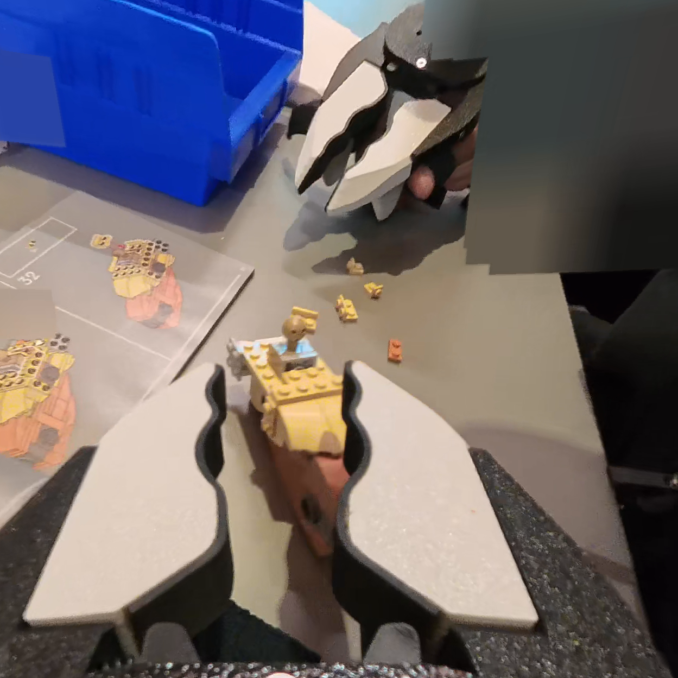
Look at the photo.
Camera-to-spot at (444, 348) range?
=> Somewhere near 29.5 centimetres.
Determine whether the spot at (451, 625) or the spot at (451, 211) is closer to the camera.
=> Going with the spot at (451, 625).
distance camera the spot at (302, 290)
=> Estimated at 29.1 centimetres.
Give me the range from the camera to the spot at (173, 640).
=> Estimated at 5.0 centimetres.
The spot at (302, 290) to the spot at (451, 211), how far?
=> Looks like 19.8 centimetres.
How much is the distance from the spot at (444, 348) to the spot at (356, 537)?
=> Straight line: 23.5 centimetres.
